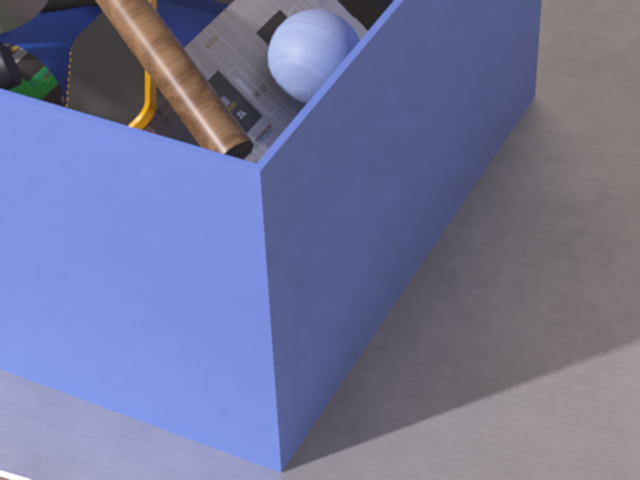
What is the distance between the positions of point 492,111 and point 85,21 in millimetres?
305

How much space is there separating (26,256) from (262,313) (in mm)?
153

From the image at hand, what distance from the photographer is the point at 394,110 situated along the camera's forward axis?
0.92 metres

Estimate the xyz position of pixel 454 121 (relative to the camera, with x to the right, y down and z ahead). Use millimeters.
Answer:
(86, -76, 1030)

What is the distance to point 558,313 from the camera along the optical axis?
101.3cm

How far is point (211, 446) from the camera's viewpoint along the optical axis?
0.94 metres

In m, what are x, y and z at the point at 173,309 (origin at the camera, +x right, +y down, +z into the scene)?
(-0.079, 0.038, 0.875)

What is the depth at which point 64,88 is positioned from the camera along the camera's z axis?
112.8cm

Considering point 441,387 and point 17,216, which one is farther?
point 441,387

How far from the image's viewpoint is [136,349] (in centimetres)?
91.3

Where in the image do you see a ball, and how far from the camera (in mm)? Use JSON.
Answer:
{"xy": [309, 51], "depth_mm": 935}

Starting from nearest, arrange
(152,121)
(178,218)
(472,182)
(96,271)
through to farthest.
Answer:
(178,218) < (96,271) < (152,121) < (472,182)

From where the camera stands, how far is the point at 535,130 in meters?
1.16

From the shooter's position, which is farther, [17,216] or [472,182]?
[472,182]

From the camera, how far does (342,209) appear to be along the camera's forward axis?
0.89m

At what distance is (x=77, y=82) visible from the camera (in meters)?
1.00

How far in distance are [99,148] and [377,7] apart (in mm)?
336

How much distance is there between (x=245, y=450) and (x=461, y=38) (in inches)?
11.28
